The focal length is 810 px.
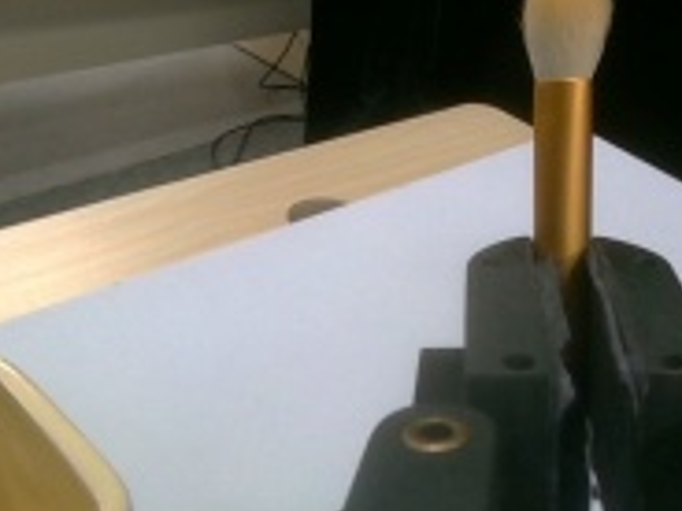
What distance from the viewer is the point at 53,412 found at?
20.6 cm

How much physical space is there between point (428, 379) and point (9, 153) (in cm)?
174.6

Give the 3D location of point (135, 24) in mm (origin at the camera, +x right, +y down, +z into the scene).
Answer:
(-388, -449, 1643)

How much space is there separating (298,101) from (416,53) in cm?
67.1

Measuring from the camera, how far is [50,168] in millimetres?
1750

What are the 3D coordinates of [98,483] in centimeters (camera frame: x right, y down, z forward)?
(-5.3, 5.1, 19.0)

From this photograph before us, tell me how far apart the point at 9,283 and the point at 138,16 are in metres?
1.299

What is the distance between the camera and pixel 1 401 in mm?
217

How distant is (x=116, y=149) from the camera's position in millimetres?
1833

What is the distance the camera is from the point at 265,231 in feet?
1.685

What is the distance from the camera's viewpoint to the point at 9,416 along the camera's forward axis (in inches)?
8.56

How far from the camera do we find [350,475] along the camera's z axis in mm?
335

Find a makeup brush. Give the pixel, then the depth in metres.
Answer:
[561,116], 0.082 metres

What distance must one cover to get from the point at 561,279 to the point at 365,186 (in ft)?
1.594

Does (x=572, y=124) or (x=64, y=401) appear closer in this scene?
(x=572, y=124)

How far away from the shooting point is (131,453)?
0.338 metres

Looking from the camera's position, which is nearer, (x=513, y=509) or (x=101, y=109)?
(x=513, y=509)

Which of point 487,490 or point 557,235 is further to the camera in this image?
point 557,235
